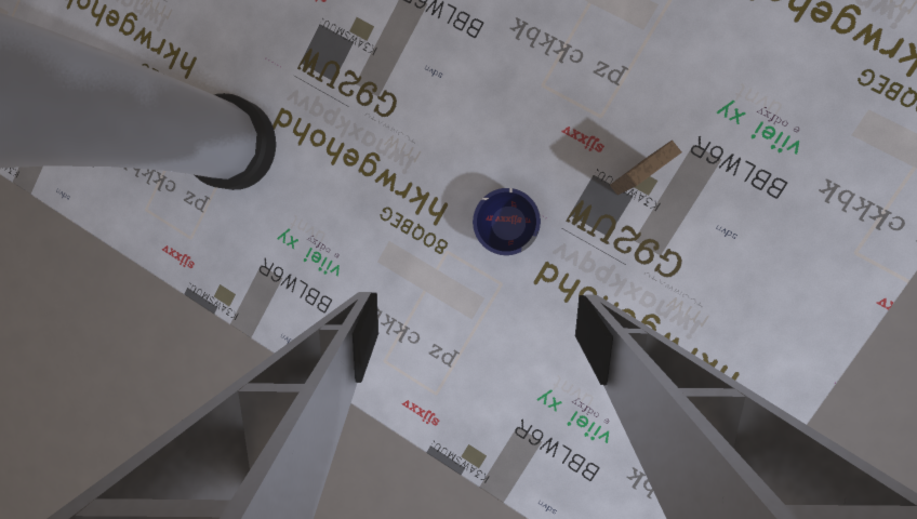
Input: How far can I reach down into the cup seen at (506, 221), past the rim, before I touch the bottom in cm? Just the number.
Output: 4.0
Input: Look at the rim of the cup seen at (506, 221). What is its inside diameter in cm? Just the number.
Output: 4.9
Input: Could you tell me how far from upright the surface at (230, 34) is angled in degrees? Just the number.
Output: 90
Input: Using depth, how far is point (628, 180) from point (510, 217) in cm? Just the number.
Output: 11.2
